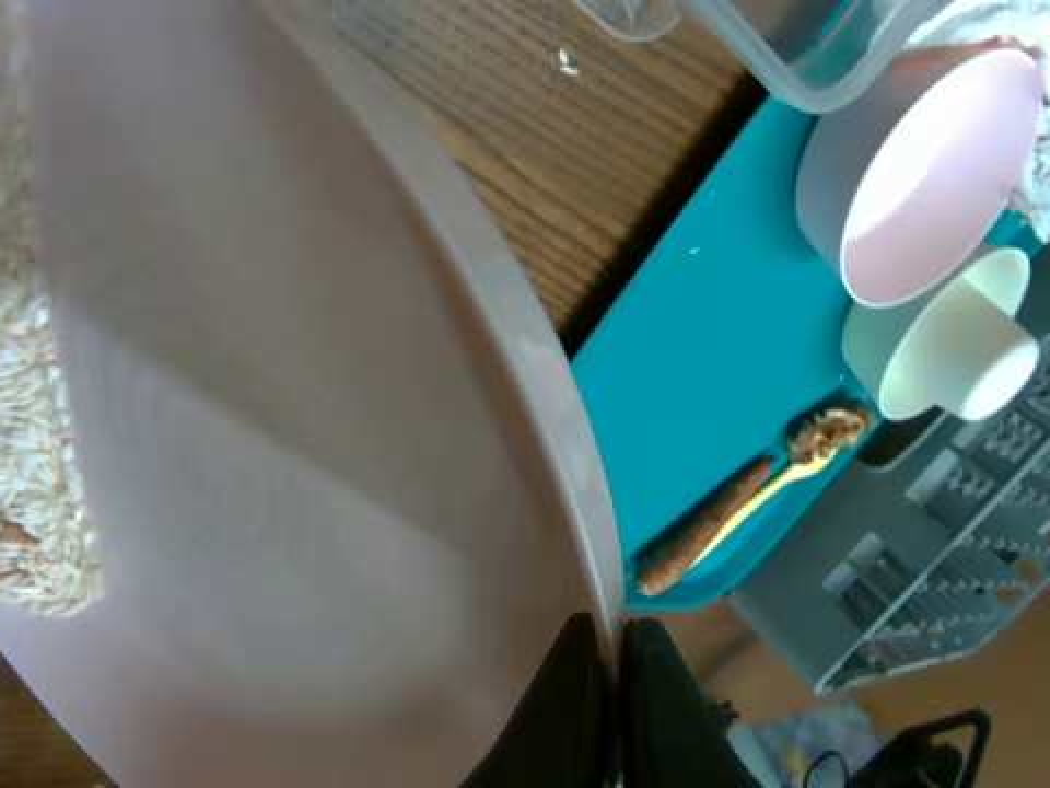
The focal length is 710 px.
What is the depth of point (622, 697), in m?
0.081
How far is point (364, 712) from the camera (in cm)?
14.0
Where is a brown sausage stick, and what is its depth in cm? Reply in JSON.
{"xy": [663, 568], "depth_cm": 46.3}
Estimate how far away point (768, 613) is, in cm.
58.0
